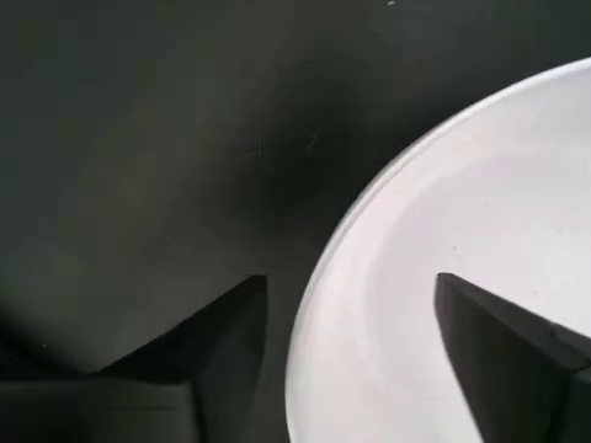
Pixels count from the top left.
farther from lens, pixel [38, 259] or pixel [523, 197]: Pixel [38, 259].
pixel [562, 320] observed depth: 14.5 cm.
shallower of pixel [24, 230] and pixel [452, 32]: Pixel [452, 32].
pixel [537, 102] depth estimate: 11.9 cm.
depth of pixel [321, 155]: 14.2 cm.
straight-line distance pixel [537, 102] to pixel [38, 259]: 18.8 cm.
real distance pixel [523, 197] to pixel [321, 155]: 7.2 cm.
